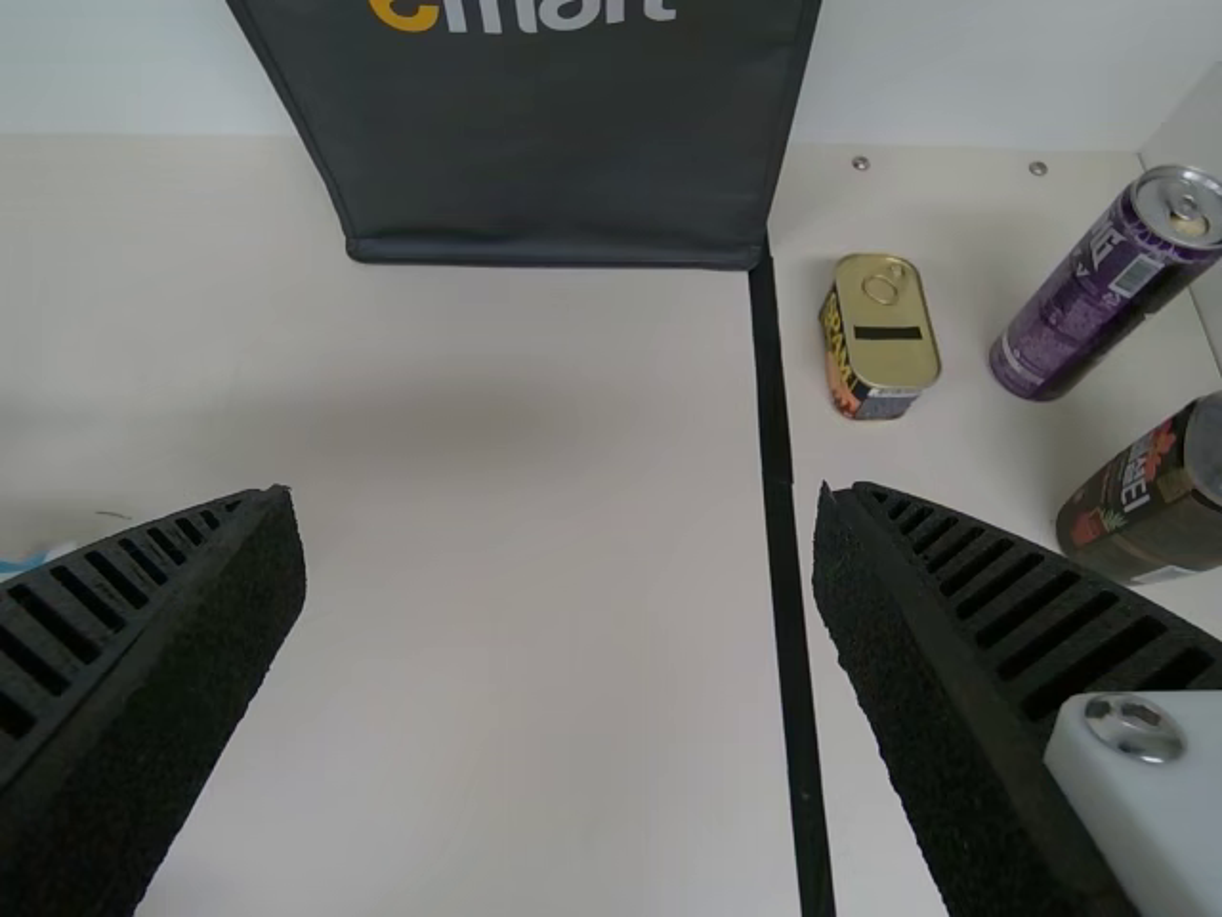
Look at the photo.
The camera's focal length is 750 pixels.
Q1. If the dark bottle at (1142, 524) slides right in the image, does the sideways gap between it and the SPAM can at (881, 342) get smaller? Return JSON.
A1. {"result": "no"}

Q2. Measured horizontally, which is nearer the right border of the photo: the SPAM can at (881, 342) or the purple can at (1156, 239)? Return JSON.
A2. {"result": "the purple can"}

Q3. After a horizontal flip of this frame, like a selfie preview, where would the dark bottle at (1142, 524) appear: left or right? Return JSON.
A3. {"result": "left"}

Q4. Where would you grab the purple can at (1156, 239), its right or left side, to pull it out toward the nearest side edge of the image? Return JSON.
A4. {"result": "right"}

